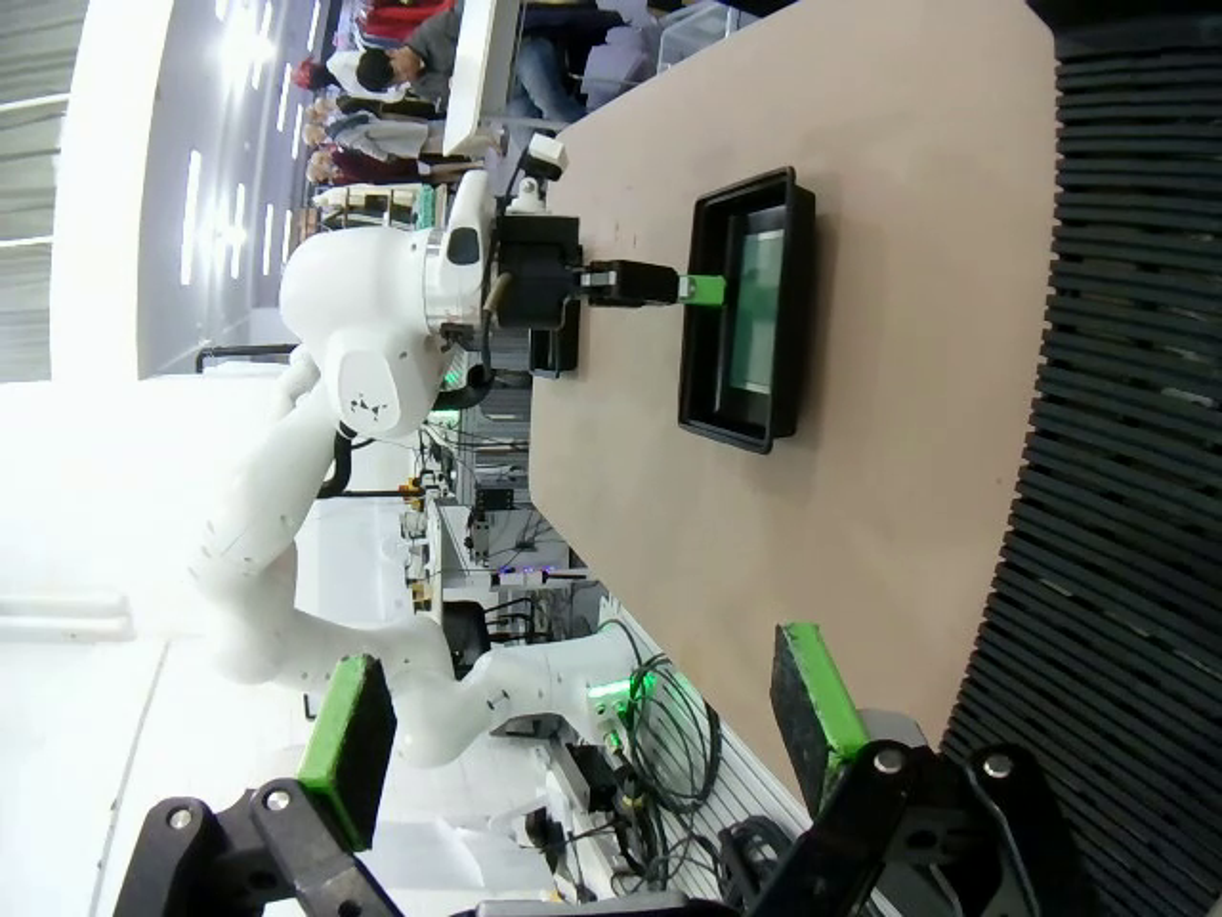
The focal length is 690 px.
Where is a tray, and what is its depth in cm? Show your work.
Position in the image: (701, 325)
Endpoints: (734, 443), (762, 175)
Size in pixels = sqrt((762 - 734)^2 + (443 - 175)^2) = 269 px
Physical size: about 19.7 cm
Distance from the camera = focal length * physical size / size in pixels = 690 * 19.7 / 269 = 50.5 cm
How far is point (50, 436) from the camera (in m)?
3.508
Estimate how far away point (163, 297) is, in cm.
409.9
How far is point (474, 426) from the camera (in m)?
2.694
